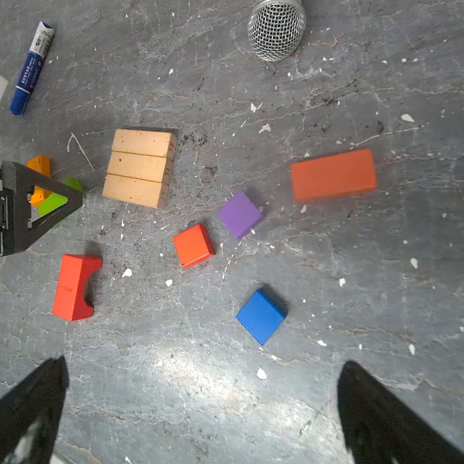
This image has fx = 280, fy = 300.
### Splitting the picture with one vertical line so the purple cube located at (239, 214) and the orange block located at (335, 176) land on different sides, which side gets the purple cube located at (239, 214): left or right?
left

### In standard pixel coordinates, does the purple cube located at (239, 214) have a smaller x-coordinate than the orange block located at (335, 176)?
yes

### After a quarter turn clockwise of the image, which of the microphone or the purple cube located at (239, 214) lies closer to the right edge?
the microphone

